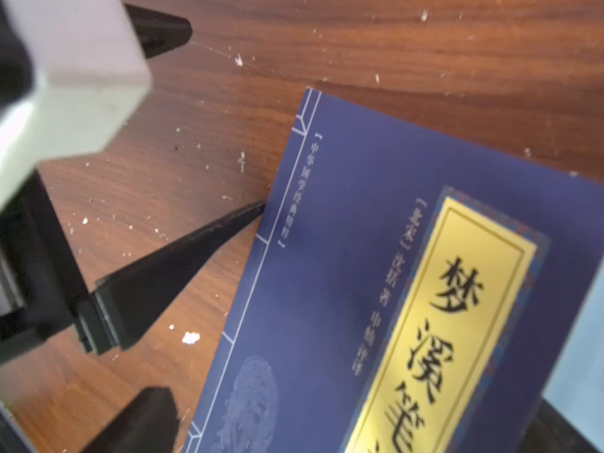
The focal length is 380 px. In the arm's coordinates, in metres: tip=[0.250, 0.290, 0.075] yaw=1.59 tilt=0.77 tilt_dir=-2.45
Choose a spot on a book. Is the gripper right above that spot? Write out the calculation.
Book: pixel (428, 248)
Spot straight below the gripper: (379, 365)
Error right in the picture ≈ 0.017 m
Error up in the picture ≈ 0.035 m
Picture right, in the arm's axes = (cos(yaw), sin(yaw)) = (cos(1.59), sin(1.59)) = (-0.019, 1.000)
Picture up, in the arm's axes = (-sin(yaw), cos(yaw)) = (-1.000, -0.019)
Move = error right × picture right + error up × picture up = 0.017 × (-0.019, 1.000) + 0.035 × (-1.000, -0.019) = (-0.035, 0.016) m
Goal = tip + move = (0.250, 0.290) + (-0.035, 0.016) = (0.215, 0.306) m
Distance to move = √((-0.035)² + 0.016²) = 0.038 m
Lined up (within 0.02 m)? 0.038 ≥ 0.02, so no
